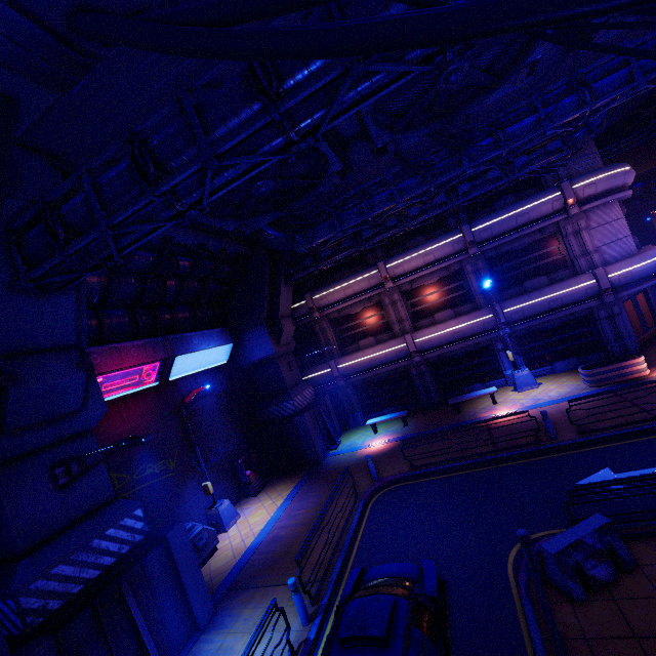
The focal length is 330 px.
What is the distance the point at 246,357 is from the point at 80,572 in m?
12.3

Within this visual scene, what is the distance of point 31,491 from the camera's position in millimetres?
7355

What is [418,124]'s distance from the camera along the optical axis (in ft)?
36.0

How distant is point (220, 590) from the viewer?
10.2m

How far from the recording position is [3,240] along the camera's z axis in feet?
22.2

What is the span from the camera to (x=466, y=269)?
18.7m

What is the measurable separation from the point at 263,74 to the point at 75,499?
10.0m

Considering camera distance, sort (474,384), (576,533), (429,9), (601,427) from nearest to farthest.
1. (429,9)
2. (576,533)
3. (601,427)
4. (474,384)

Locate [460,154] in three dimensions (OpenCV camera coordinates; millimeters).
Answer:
(4379, -5731, 10820)

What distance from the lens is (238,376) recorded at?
20031 mm

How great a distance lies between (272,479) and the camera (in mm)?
18031

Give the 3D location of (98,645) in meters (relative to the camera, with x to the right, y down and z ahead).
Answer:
(-4.83, 6.69, 6.92)

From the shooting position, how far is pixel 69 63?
76.4 inches

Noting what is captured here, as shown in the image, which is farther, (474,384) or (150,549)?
(474,384)

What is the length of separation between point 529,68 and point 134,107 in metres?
10.8

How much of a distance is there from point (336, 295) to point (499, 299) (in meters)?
9.35

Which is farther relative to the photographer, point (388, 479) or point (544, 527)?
point (388, 479)

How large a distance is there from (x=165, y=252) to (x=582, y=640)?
15.4 m

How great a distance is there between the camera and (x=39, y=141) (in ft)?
24.4

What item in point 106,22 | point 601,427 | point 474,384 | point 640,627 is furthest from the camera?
point 474,384

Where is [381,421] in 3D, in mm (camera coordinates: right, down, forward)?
(3074, 5357, 18734)

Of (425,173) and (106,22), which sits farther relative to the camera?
(425,173)

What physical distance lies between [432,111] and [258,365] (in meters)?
14.8
